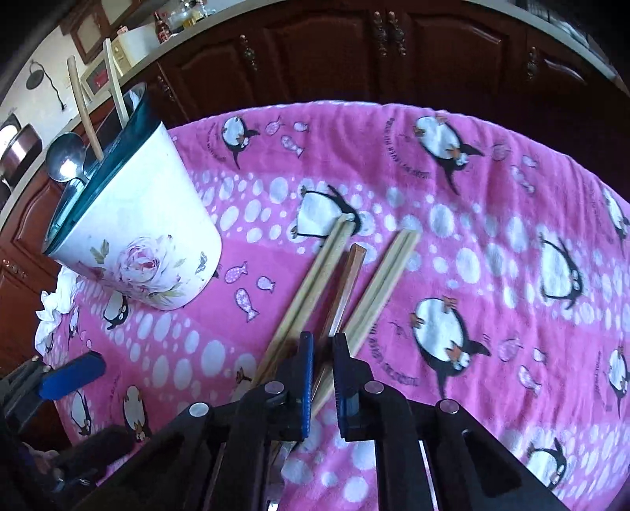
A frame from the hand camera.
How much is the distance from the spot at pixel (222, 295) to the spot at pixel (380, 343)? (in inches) 4.4 inches.
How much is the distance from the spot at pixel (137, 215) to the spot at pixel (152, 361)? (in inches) 4.5 inches.
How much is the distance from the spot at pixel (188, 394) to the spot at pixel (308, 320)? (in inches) 3.8 inches.
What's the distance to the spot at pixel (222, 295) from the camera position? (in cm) 16.5 centimetres.
